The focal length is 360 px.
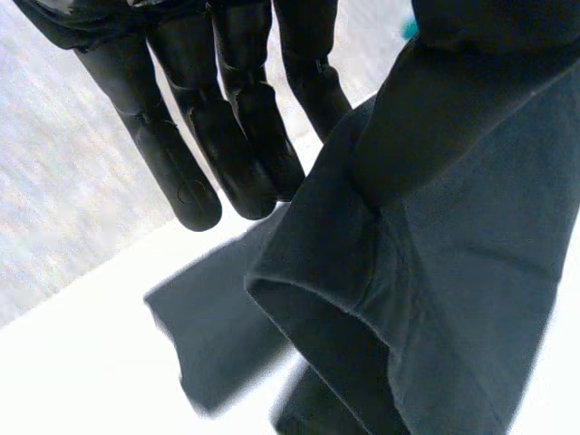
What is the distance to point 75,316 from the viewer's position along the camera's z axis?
1.890 feet

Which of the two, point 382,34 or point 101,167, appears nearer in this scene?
point 101,167

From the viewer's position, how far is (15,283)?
0.632 meters

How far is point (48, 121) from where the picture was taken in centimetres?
62.5

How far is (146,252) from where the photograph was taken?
71.7 centimetres

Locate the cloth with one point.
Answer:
[453,273]

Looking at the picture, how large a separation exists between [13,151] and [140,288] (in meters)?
0.336

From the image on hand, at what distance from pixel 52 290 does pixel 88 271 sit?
2.67 inches

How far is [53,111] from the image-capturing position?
2.059ft

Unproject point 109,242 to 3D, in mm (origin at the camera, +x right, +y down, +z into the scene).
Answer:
(-361, 43, 703)

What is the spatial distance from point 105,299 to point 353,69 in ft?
2.677

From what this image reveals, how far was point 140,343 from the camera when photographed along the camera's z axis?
413 millimetres

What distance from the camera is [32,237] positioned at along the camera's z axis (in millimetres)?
635

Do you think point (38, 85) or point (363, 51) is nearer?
point (38, 85)

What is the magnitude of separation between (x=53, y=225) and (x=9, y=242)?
7.2 centimetres

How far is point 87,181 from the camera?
2.197 ft

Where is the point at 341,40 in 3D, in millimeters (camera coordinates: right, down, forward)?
(132, -474, 929)

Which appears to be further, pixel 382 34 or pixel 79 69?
pixel 382 34
